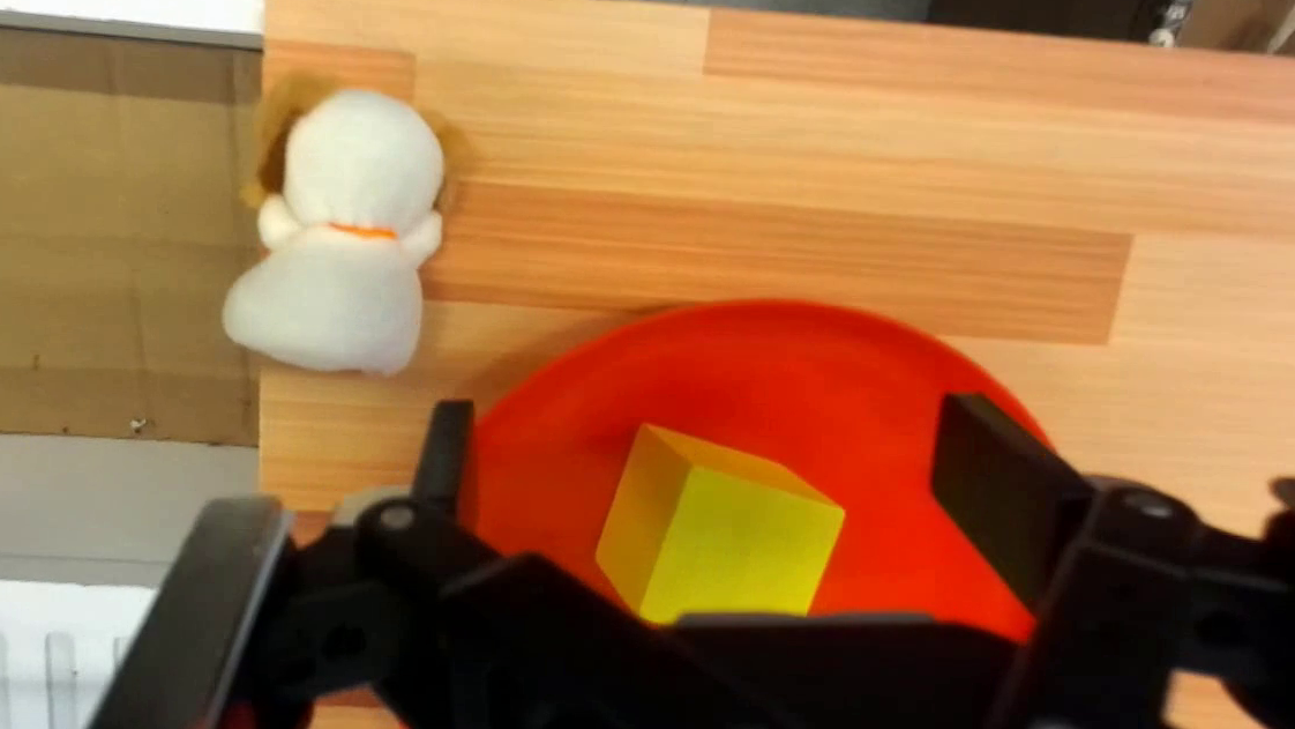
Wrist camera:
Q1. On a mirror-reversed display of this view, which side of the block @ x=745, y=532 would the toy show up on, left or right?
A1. right

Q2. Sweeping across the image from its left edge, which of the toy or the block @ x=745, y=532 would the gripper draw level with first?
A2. the toy

